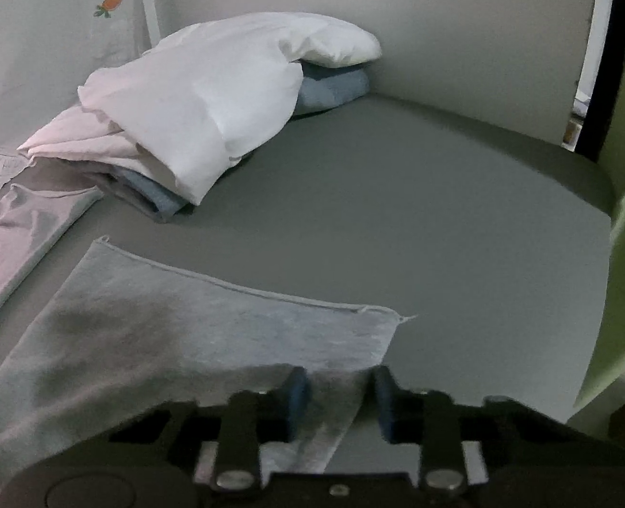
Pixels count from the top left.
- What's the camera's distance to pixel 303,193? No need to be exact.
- 28 centimeters
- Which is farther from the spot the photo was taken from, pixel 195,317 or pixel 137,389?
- pixel 195,317
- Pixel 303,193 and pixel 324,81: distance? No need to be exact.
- 16 centimeters
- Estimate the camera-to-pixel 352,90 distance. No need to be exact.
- 40 centimeters
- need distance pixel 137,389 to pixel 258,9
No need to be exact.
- 52 centimeters
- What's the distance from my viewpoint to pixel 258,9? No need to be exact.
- 44 centimeters
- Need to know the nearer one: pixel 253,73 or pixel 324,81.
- pixel 253,73
